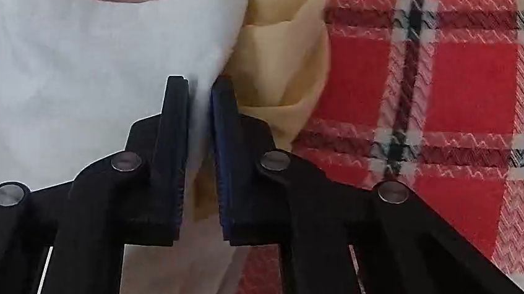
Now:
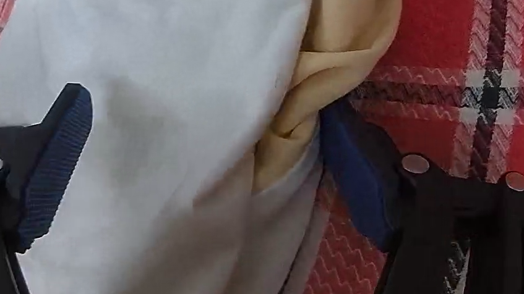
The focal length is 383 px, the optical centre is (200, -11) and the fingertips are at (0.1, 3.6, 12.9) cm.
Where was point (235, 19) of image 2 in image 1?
[170, 69]
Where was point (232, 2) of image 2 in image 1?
[168, 53]
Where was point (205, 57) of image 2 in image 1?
[140, 99]
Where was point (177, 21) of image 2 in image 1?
[115, 64]
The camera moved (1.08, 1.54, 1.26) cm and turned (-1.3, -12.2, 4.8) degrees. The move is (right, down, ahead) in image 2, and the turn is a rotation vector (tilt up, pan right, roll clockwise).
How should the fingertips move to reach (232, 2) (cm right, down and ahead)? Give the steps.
Match in image 1: (168, 53)
Lens distortion: small
Corrected for the turn = (168, 53) rotated by (1.3, 12.2, -4.8) degrees = (255, 43)
Shift in y = 43 − 2 = 41 px
Pixels from centre = 43 − (-11) = 54 px
Depth = (focal length × move down − pixels from centre × move ahead) ÷ shift = (383 × 1.54 − 54 × 1.26) ÷ 41 = (589.82 − 68.04) ÷ 41 = 521.78 ÷ 41 = 12.7 cm
Right of the camera = (x − centre x) × depth ÷ focal length = (232 − 200) × 12.7 ÷ 383 = 1.1 cm
Down from the camera = (y − centre y) × depth ÷ focal length = (2 − (-11)) × 12.7 ÷ 383 = 0.4 cm
Offset = (right, down, depth) − fingertips = (1.1, 0.4, 12.7) − (0.1, 3.6, 12.9) = (1.0, -3.2, -0.2) cm
If I closed now, would that point be between the fingertips? no
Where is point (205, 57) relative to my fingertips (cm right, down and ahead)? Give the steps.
Match in image 1: (140, 99)
Lens distortion: too large to triangulate
Estimated depth ≈ 11.9 cm
Right of the camera = (x − centre x) × depth ÷ focal length = (205 − 200) × 11.9 ÷ 383 = 0.2 cm
Down from the camera = (y − centre y) × depth ÷ focal length = (57 − (-11)) × 11.9 ÷ 383 = 2.1 cm
Offset = (right, down, depth) − fingertips = (0.2, 2.1, 11.9) − (0.1, 3.6, 12.9) = (0.1, -1.5, -1.0) cm
If I closed now, would that point be between the fingertips? maybe
